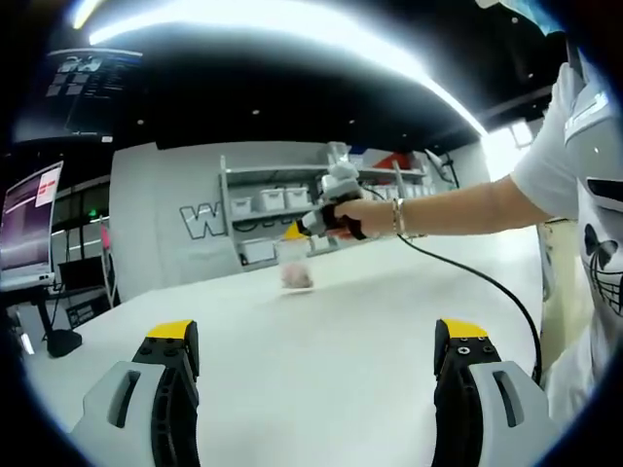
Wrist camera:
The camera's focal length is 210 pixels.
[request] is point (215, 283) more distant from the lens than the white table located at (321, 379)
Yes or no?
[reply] Yes.
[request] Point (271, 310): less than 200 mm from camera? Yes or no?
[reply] No.
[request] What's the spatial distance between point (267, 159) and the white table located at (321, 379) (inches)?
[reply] 131 in.
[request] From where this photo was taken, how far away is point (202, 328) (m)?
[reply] 0.30 m.
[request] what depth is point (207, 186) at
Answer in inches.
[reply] 101 in.
